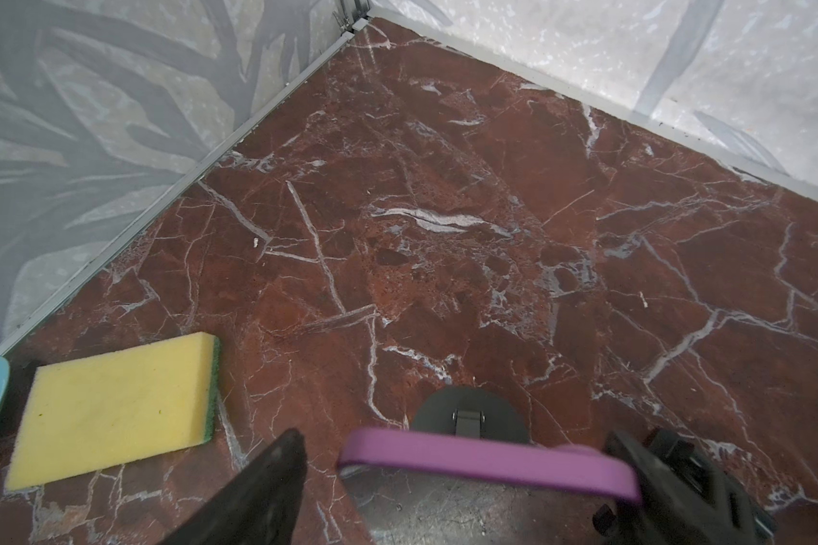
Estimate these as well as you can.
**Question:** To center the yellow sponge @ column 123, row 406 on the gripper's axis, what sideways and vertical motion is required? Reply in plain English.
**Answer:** The gripper should go 0.215 metres to the left and 0.091 metres down.

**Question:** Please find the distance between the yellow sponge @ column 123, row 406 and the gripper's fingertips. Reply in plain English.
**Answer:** roughly 0.251 metres

